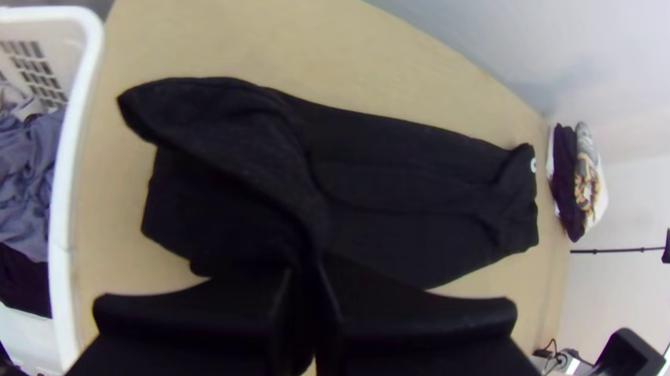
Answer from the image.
From the camera's point of view, how much farther is pixel (232,48) than the white basket @ (70,126)? A rough figure will do. Reply in plain English.
Answer:
by 9 cm
Where along the depth axis is pixel (75,245), counting from the camera? A rough figure will do. Reply in plain English.
Answer:
Roughly 17 cm.
Given 10 cm, is pixel (235,6) nearer the camera than that?
Answer:
nope
Depth reading at pixel (294,34)? A rough figure will do. Reply in plain English.
Answer:
Maybe 30 cm.
At what distance from the camera does pixel (515,14) appear? A rough figure will do. Reply in plain English.
Answer:
Looks like 46 cm.
Q: distance between pixel (235,6) and the white basket @ (70,126)? A rough figure will do. Reply in plain English.
Answer:
21 cm
